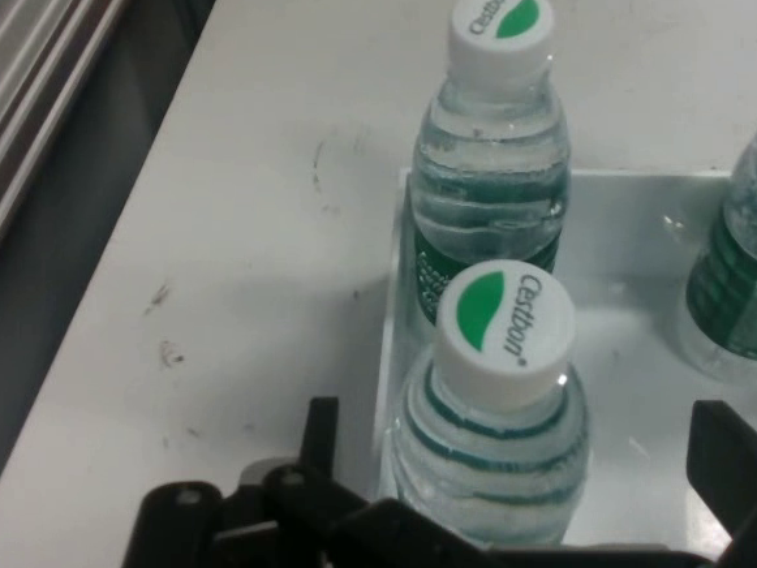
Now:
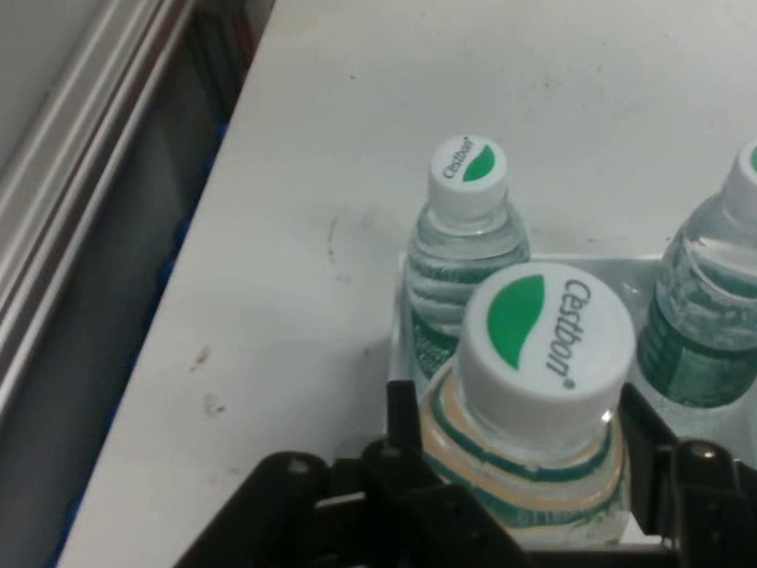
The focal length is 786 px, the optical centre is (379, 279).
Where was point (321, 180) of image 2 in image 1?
[305, 99]
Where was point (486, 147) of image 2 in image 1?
out of view
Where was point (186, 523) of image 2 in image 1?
[134, 492]
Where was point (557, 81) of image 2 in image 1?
out of view
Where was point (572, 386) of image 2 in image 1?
moved
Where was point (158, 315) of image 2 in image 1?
[108, 249]
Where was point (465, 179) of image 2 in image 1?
[500, 35]
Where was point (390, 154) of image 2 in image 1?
[386, 71]
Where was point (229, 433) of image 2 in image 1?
[190, 386]
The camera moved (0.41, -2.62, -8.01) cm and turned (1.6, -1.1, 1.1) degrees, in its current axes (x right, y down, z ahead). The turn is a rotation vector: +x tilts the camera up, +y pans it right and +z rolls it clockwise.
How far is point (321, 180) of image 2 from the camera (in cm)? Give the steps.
In image 1: (305, 99)
Lens distortion: small
With the camera's turn undone = (305, 99) rotated by (-1.6, 1.1, -1.1) degrees = (317, 124)
Shift in y = 124 - 180 = -56 px
Pixels from centre = 124 - 279 = -155 px
Depth = (focal length * move down - pixels from centre * move ahead) / shift = (786 * (-2.62) - (-155) * (-8.01)) / (-56) = (-2059.32 - 1241.55) / (-56) = -3300.87 / (-56) = 58.9 cm
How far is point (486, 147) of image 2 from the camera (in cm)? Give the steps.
In image 1: out of view, so can't triangulate
Depth: about 32.4 cm
